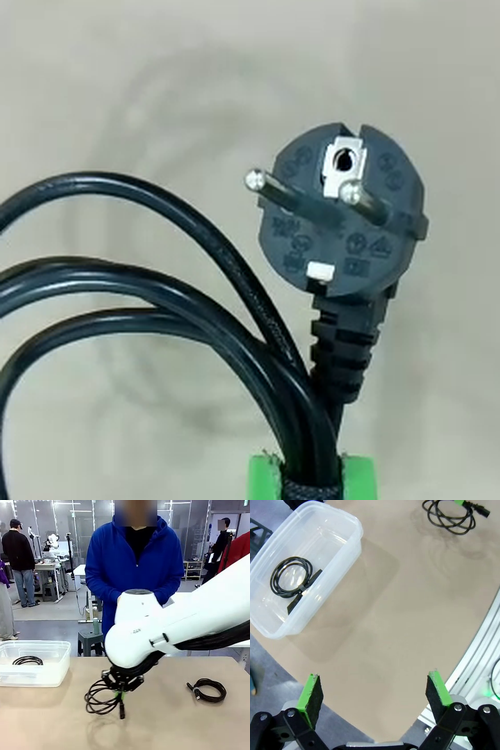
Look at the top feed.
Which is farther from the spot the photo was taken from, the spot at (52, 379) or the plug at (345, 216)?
the spot at (52, 379)
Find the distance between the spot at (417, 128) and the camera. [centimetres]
20.6 centimetres
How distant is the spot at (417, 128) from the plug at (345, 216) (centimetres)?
10.0 centimetres
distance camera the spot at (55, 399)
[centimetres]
26.3 centimetres
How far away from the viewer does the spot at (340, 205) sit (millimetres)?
120 millimetres
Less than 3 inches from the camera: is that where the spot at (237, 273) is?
no
